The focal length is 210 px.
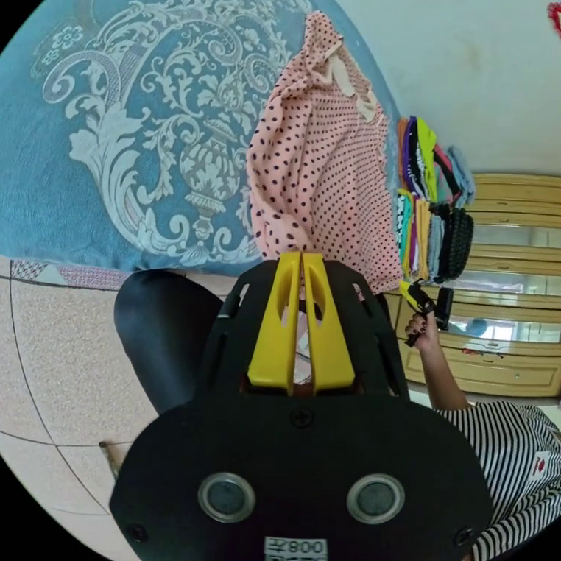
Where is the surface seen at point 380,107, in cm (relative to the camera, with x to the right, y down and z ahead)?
(45.8, -81.6, 68.7)

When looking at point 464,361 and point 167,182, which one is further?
point 464,361

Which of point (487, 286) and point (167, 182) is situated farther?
point (487, 286)

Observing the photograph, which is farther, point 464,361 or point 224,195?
point 464,361

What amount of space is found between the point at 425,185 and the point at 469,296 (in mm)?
1472

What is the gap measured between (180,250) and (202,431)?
23.9 centimetres

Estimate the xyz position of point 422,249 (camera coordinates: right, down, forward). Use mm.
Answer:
(800, -160, 980)

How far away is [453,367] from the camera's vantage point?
1.646 m

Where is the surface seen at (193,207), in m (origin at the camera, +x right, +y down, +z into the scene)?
(-0.112, -0.090, 0.243)

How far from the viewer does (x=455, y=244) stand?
1.114 m

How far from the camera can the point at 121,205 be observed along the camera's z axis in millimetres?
180

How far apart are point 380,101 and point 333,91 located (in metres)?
0.637

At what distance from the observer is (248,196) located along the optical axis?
0.307m

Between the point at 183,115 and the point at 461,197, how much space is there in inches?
86.17

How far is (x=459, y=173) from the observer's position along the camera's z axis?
48.01 inches

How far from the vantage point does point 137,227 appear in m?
0.200

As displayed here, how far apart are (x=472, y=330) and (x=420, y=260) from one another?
1.537 metres

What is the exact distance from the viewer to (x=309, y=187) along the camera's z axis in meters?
0.377

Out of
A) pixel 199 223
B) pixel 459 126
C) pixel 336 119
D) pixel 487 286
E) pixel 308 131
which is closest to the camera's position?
pixel 199 223

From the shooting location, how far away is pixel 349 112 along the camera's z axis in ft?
1.638

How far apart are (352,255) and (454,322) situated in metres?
2.093

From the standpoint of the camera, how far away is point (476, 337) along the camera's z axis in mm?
1525

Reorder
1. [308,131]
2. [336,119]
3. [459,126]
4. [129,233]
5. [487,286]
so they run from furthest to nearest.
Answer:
1. [487,286]
2. [459,126]
3. [336,119]
4. [308,131]
5. [129,233]
